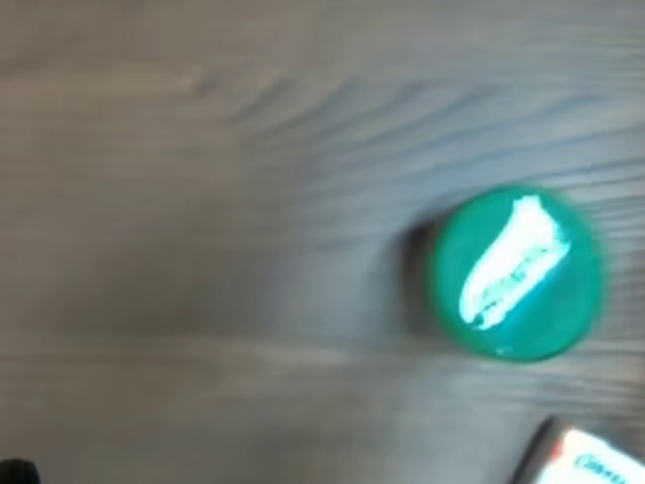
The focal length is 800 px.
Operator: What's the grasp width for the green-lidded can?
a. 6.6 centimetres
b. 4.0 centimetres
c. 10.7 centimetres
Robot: a
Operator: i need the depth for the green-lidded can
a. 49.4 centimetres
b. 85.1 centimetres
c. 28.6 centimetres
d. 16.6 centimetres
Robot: c
